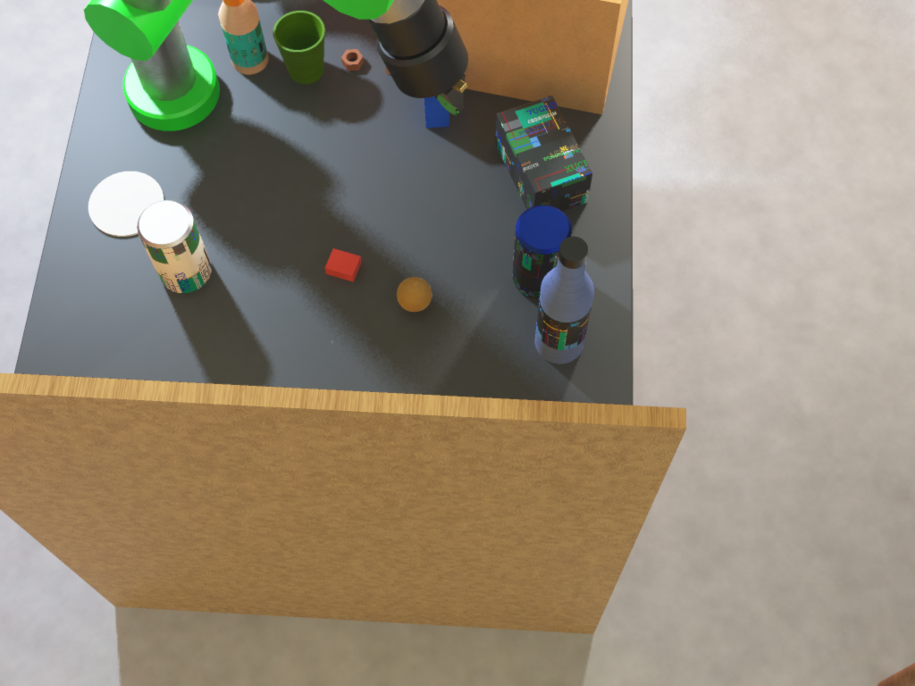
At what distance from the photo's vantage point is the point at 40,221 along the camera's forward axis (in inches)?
89.26

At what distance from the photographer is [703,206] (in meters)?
2.266

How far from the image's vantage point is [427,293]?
147.8 cm

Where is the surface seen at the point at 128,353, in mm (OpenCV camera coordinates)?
(-403, 13, 1486)

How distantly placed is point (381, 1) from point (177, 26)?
1.566 feet

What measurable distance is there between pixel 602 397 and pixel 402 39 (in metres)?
0.495

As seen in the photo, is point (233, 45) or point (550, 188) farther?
point (233, 45)

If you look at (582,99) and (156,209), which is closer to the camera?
(156,209)

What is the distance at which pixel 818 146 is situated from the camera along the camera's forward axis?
232.0cm

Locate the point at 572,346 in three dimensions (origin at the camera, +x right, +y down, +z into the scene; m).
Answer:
(0.136, 0.004, 1.433)

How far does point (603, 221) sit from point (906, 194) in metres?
0.976

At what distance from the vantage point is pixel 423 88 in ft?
4.191

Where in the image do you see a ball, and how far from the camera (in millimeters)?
(414, 294), 1470 millimeters

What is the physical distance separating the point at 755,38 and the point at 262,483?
1.567 meters

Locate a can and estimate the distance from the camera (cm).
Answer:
[538, 246], 140.4 cm

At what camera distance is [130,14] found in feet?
4.669

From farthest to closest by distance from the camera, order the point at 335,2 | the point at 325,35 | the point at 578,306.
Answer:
the point at 325,35 > the point at 578,306 > the point at 335,2

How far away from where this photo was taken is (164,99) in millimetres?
1600

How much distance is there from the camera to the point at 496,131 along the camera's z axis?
1580mm
